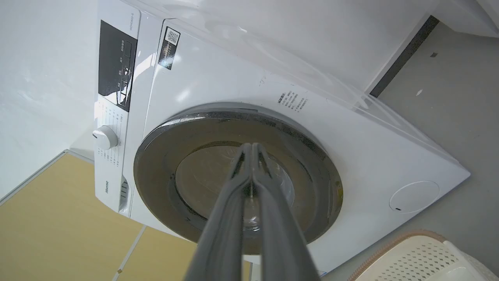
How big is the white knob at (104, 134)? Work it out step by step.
Actual size ~ 5.2 cm
Opposite edges: (101, 127), (110, 148)
Apparent size = sqrt((110 - 101)**2 + (148 - 127)**2) = 23 px
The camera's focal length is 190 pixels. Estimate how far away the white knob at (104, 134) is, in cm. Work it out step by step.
Depth = focal length * actual size / apparent size = 190 * 5.2 / 23 = 43.0 cm
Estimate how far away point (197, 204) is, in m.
0.55
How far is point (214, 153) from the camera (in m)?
0.46
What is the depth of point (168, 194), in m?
0.48
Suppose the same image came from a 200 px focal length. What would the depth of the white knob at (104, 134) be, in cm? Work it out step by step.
Depth = focal length * actual size / apparent size = 200 * 5.2 / 23 = 45.2 cm
